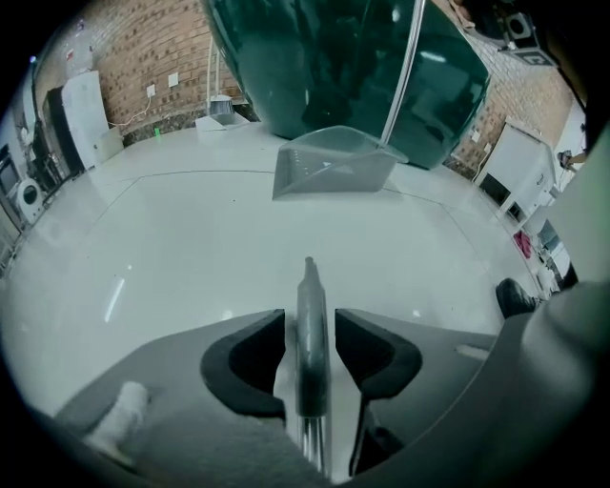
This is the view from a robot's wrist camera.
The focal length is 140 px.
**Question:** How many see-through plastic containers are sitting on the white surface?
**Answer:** Just one

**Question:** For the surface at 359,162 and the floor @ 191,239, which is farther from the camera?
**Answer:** I think the surface at 359,162.

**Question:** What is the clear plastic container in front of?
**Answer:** A big dark green object

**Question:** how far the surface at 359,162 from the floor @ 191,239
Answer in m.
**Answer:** Estimated: 0.269 m.

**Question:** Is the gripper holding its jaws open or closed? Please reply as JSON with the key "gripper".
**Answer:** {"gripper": "open"}

